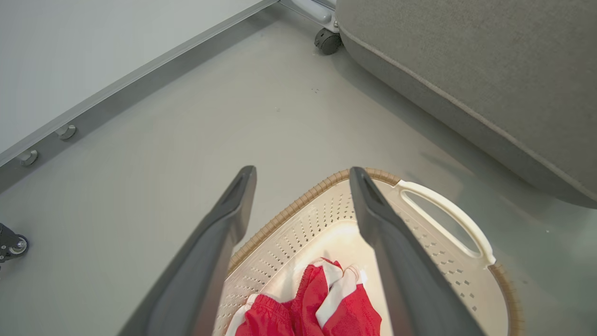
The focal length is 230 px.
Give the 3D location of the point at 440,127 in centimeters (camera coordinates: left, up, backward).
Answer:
(-27.9, 8.0, -45.5)

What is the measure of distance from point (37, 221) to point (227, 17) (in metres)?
0.548

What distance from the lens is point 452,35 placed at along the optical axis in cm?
29.0

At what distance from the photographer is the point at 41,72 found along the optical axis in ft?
1.124

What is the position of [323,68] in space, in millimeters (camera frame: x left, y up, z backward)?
(-59, 231, -536)

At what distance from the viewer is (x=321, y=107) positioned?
0.488 meters

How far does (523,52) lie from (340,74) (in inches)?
13.11

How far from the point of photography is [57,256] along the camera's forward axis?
0.360m

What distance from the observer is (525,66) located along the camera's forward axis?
0.252 meters

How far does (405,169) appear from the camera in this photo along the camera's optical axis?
422 mm

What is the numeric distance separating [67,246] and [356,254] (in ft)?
1.533

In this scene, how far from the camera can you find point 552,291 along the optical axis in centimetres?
31.9

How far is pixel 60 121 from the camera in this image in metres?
0.411

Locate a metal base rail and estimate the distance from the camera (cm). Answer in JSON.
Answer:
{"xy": [107, 92], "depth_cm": 44.4}

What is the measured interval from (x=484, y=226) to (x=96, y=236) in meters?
0.628

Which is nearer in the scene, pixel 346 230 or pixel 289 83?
pixel 346 230

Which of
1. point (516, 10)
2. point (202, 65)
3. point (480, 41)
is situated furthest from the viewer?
point (202, 65)

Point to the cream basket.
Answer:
[443, 221]

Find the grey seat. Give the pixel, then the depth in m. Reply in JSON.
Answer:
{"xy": [468, 60], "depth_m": 0.295}

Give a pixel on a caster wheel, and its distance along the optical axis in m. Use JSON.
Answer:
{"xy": [327, 40], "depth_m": 0.526}

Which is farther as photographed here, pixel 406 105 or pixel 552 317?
pixel 406 105
